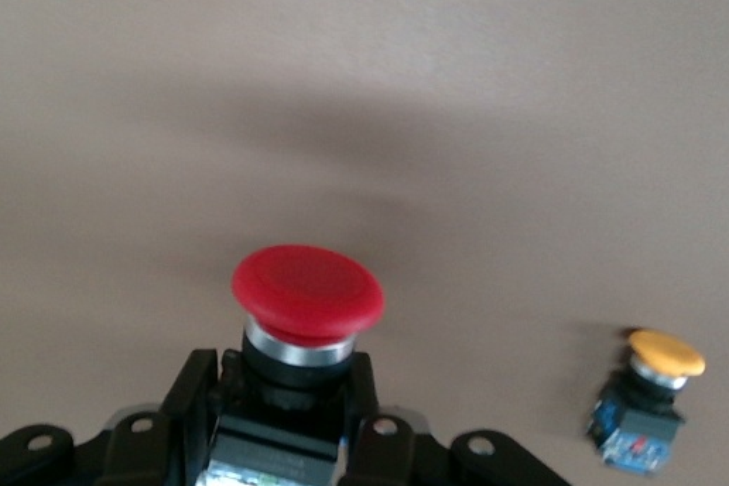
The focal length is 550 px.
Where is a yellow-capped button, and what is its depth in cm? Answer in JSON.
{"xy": [647, 397], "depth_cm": 31.7}
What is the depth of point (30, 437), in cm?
11.0
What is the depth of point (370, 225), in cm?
33.4
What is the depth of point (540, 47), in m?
0.30
